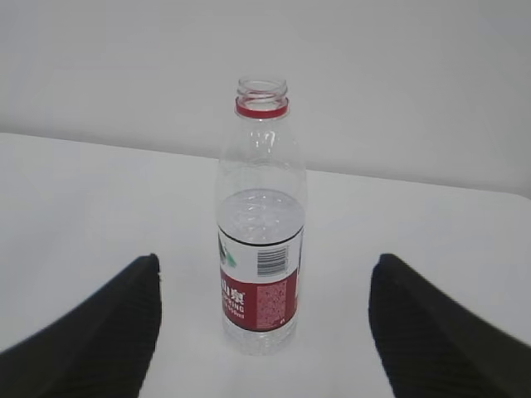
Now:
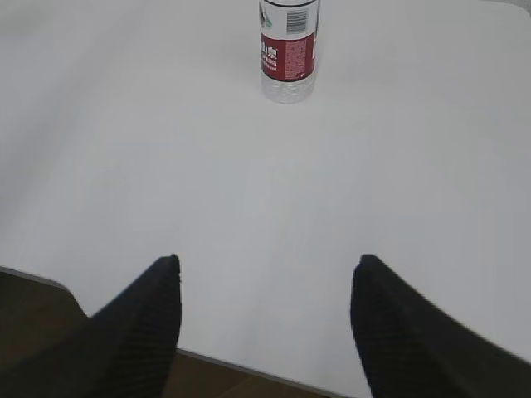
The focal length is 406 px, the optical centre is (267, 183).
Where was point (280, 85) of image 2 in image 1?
[250, 334]
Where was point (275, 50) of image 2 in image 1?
[241, 294]
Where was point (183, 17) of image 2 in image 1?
[127, 220]
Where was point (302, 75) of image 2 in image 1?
[281, 321]
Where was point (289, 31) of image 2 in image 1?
[261, 274]
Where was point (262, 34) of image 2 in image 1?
[223, 271]
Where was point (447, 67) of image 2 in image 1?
[466, 287]
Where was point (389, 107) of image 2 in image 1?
hidden
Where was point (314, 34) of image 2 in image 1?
[297, 271]
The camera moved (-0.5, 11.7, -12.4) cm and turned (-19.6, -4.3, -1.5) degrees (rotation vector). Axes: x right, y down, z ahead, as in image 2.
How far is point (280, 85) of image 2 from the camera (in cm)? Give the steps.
In image 1: (250, 334)
Lens distortion: small
With the camera's turn undone = (250, 334) rotated by (19.6, 4.3, 1.5) degrees = (279, 189)
Disparity in y = 189 − 85 = 104 px
Pixels from centre = 189 − 183 = 6 px
Depth = (focal length × move down − pixels from centre × move ahead) ÷ disparity = (406 × 11.7 − 6 × (-12.4)) ÷ 104 = (4750.2 − (-74.4)) ÷ 104 = 4824.6 ÷ 104 = 46.4 cm
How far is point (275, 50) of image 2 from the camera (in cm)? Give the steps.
In image 1: (241, 294)
Lens distortion: small
With the camera's turn undone = (241, 294) rotated by (19.6, 4.3, 1.5) degrees = (271, 152)
Disparity in y = 152 − 50 = 102 px
Pixels from centre = 152 − 183 = -31 px
Depth = (focal length × move down − pixels from centre × move ahead) ÷ disparity = (406 × 11.7 − (-31) × (-12.4)) ÷ 102 = (4750.2 − 384.4) ÷ 102 = 4365.8 ÷ 102 = 42.8 cm
